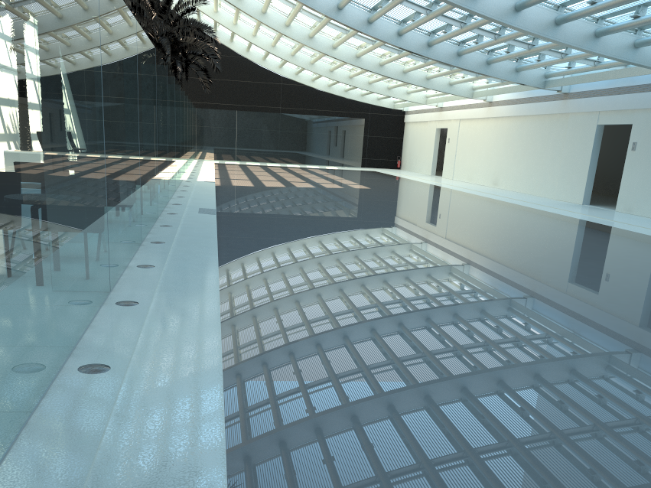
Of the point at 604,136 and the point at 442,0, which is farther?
the point at 604,136

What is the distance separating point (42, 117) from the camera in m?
3.73

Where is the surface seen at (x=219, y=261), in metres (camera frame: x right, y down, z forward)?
(-1.29, 0.21, 8.19)

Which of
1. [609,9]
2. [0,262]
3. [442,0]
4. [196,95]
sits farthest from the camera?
[196,95]

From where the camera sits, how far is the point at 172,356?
446 cm

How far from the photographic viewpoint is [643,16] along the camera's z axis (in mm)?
14024

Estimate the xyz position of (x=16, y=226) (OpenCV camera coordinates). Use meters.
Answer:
(-1.45, -0.08, 3.16)

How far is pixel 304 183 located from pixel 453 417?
20.5 m

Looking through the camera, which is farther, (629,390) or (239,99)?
(239,99)

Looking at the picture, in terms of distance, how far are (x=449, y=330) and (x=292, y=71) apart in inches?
1361

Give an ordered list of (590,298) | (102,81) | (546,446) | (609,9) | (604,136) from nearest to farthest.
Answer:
1. (546,446)
2. (102,81)
3. (590,298)
4. (609,9)
5. (604,136)

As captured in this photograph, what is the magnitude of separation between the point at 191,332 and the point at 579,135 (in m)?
18.8

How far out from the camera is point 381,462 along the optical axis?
10.2 feet

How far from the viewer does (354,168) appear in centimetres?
3847

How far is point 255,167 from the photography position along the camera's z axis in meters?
34.1

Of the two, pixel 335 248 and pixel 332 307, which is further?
pixel 335 248

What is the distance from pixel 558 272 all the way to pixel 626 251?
3.14m

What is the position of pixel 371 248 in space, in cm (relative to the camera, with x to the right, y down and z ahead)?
(67, 8, 991)

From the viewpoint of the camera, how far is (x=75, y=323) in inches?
175

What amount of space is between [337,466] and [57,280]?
81.8 inches

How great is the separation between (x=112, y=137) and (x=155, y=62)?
206 inches

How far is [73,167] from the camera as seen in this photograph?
4.54 metres

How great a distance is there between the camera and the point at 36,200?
11.6 ft
